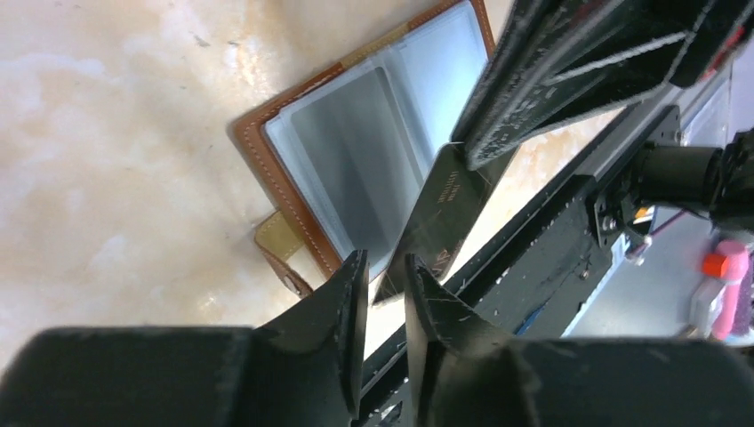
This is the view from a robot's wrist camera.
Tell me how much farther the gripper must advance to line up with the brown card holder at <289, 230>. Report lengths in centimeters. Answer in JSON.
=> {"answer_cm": 2.6}
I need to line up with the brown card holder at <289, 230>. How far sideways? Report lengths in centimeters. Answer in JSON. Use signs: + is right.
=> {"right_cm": -4.3}
